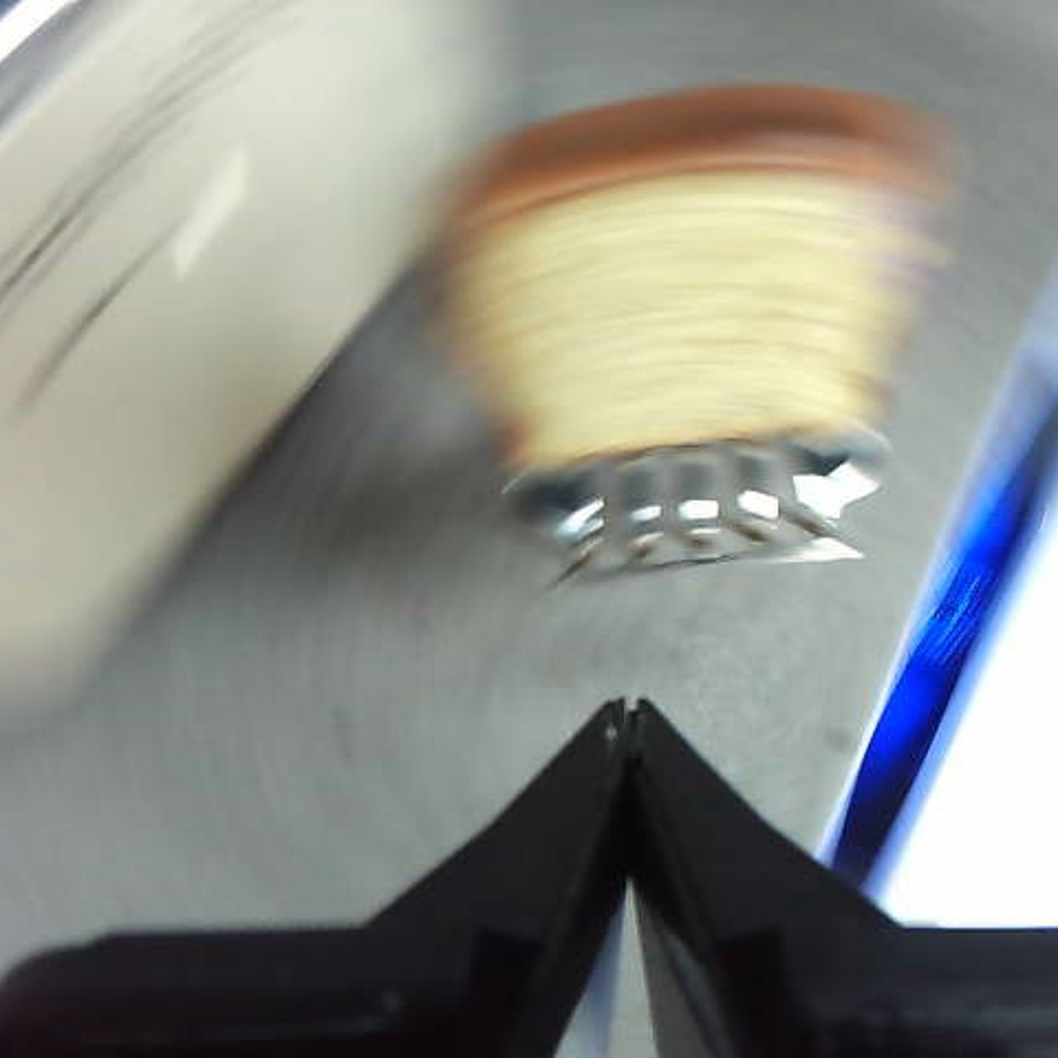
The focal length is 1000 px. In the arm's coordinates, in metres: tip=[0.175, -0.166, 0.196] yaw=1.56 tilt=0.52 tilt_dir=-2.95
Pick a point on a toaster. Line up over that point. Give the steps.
Toaster: pixel (106, 375)
Going straight down, the gripper lands at: (698, 702)
Gap right in the picture ~ -0.127 m
Gap up in the picture ~ 0.077 m
Picture right, in the arm's axes = (cos(yaw), sin(yaw)) = (cos(1.56), sin(1.56)) = (0.011, 1.000)
Picture up, in the arm's axes = (-sin(yaw), cos(yaw)) = (-1.000, 0.011)
Move = gap right * picture right + gap up * picture up = -0.127 * (0.011, 1.000) + 0.077 * (-1.000, 0.011) = (-0.078, -0.126) m
Target = tip + move = (0.175, -0.166) + (-0.078, -0.126) = (0.097, -0.292) m
Distance to move = sqrt((-0.078)**2 + (-0.126)**2) = 0.148 m
Already lined up (within 0.02 m)? 0.148 >= 0.02, so no
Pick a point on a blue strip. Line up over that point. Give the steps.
Blue strip: pixel (964, 620)
Going straight down, the gripper lands at: (698, 702)
Gap right in the picture ~ 0.085 m
Gap up in the picture ~ 0.025 m
Picture right, in the arm's axes = (cos(yaw), sin(yaw)) = (cos(1.56), sin(1.56)) = (0.011, 1.000)
Picture up, in the arm's axes = (-sin(yaw), cos(yaw)) = (-1.000, 0.011)
Move = gap right * picture right + gap up * picture up = 0.085 * (0.011, 1.000) + 0.025 * (-1.000, 0.011) = (-0.024, 0.085) m
Target = tip + move = (0.175, -0.166) + (-0.024, 0.085) = (0.151, -0.081) m
Distance to move = sqrt((-0.024)**2 + 0.085**2) = 0.088 m
Already lined up (within 0.02 m)? 0.088 >= 0.02, so no
